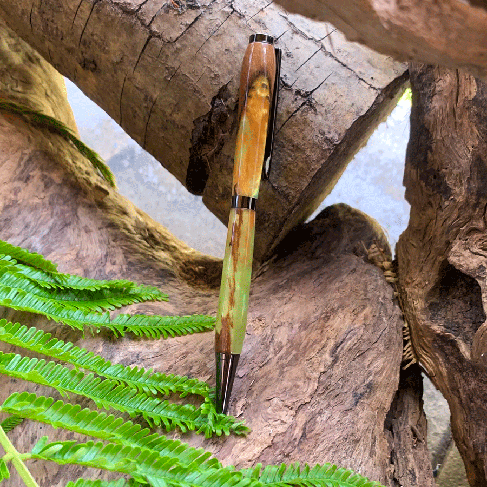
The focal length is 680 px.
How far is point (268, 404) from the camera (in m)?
0.217
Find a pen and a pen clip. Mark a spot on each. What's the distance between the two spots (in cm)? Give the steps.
Pen: pixel (244, 204), depth ≈ 22.9 cm
Pen clip: pixel (271, 119), depth ≈ 24.2 cm
Gap in the image plane ≈ 3.3 cm
Depth gap = 24.2 − 22.9 = 1.3 cm
Distance = √(gap in the image plane² + depth gap²) = √(3.3² + 1.3²) = 3.5 cm
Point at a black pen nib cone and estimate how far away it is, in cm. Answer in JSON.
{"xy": [225, 379], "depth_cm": 21.2}
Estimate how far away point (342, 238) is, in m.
0.272
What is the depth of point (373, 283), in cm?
25.2
